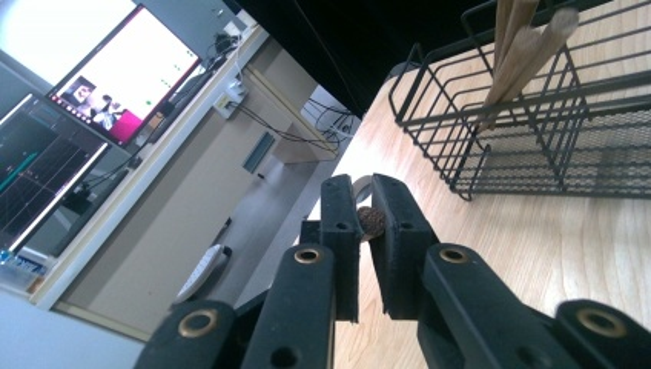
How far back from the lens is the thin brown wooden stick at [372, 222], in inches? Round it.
about 4 inches
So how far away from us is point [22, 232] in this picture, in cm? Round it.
about 137 centimetres
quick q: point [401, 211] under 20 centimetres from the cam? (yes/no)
yes
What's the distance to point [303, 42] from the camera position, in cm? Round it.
about 138 centimetres
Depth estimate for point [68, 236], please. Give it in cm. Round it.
about 140 centimetres
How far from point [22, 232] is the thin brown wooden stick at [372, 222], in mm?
about 1812 millimetres
